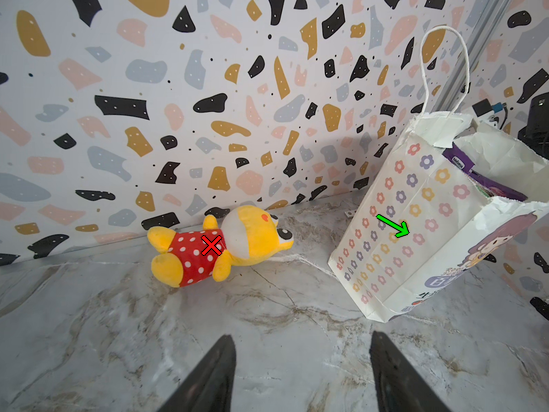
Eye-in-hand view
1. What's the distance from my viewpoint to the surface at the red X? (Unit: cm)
approximately 34.0 cm
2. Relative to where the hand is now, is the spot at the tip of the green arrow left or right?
right
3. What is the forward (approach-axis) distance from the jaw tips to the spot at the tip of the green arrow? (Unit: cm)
approximately 18.1 cm
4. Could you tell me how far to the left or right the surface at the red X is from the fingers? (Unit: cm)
left by 13.4 cm
